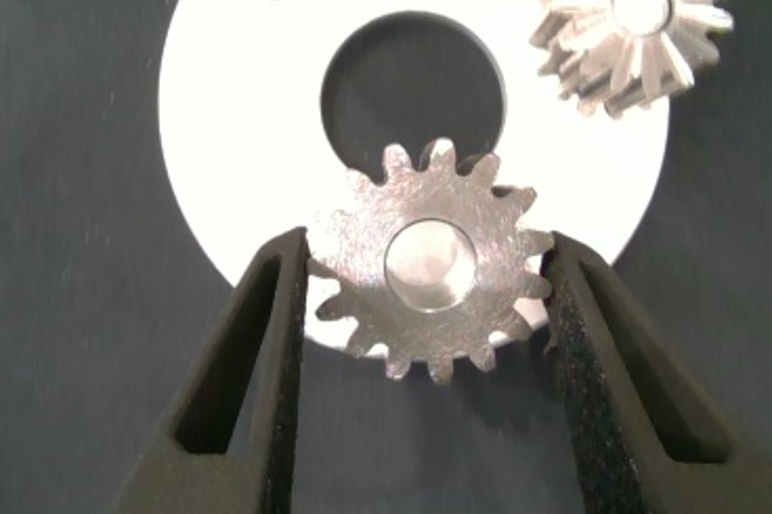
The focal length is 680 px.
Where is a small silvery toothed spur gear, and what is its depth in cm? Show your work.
Location: (447, 225)
Edge pixels: (319, 276), (548, 247)
Size in pixels = sqrt((548 - 319)^2 + (276 - 247)^2) = 231 px
Physical size: about 3.9 cm
Depth = focal length * physical size / size in pixels = 680 * 3.9 / 231 = 11.5 cm
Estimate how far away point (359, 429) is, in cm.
19.6
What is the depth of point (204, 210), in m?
0.186
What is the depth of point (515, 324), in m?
0.115
